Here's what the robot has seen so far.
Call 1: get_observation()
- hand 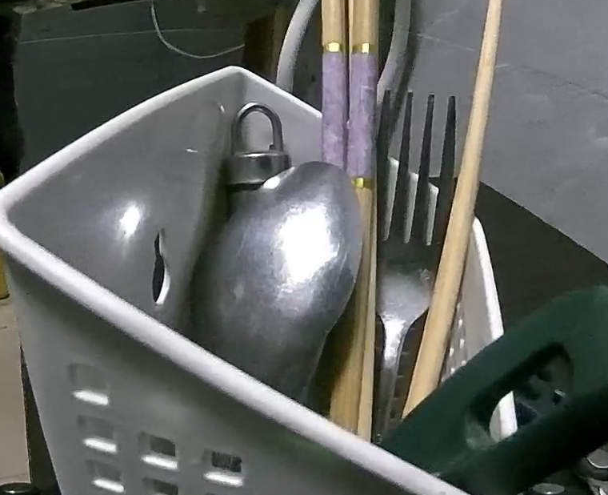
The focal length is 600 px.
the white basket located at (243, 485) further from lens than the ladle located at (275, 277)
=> no
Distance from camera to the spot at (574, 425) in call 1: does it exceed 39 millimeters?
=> yes
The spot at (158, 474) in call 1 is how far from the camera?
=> roughly 87 millimeters
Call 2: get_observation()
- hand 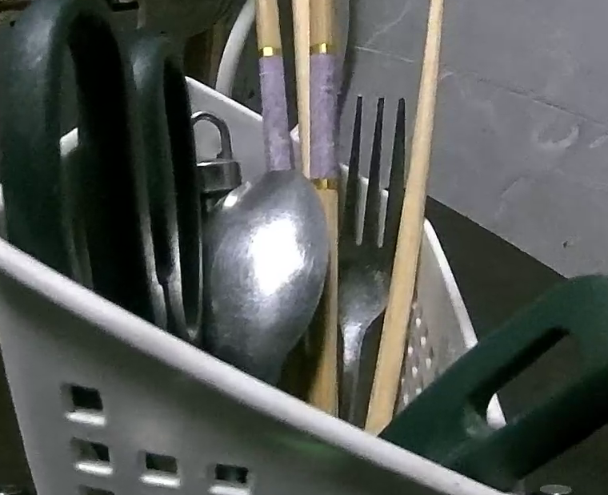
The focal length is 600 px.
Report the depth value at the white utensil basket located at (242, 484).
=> roughly 77 millimeters
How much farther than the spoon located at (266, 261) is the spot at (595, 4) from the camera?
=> roughly 314 millimeters
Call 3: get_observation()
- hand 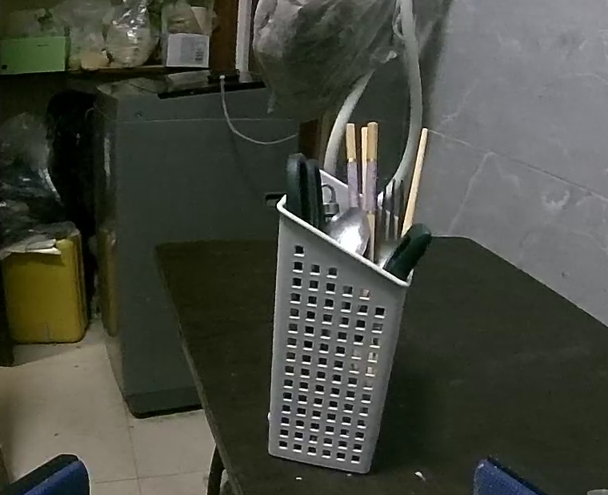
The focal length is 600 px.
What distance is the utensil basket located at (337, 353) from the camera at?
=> roughly 357 millimeters
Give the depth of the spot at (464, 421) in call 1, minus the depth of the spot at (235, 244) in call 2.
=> -58 millimeters
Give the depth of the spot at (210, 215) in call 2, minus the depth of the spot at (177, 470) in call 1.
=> 69 millimeters
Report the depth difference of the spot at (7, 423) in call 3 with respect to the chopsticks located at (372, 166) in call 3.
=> roughly 1045 millimeters
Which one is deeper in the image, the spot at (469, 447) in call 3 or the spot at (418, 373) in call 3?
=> the spot at (418, 373) in call 3
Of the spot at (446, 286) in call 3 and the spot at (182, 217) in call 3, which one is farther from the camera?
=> the spot at (182, 217) in call 3
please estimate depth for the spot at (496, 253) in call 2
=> roughly 547 millimeters
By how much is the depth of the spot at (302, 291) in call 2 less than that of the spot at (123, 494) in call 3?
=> 1150 millimeters
